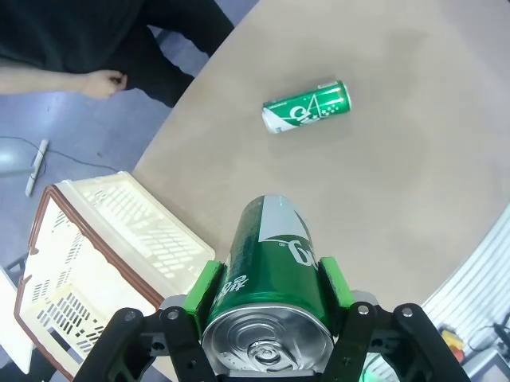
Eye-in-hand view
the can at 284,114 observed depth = 41.7 centimeters.
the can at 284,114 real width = 4.7 centimeters.
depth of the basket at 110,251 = 33.5 centimeters.
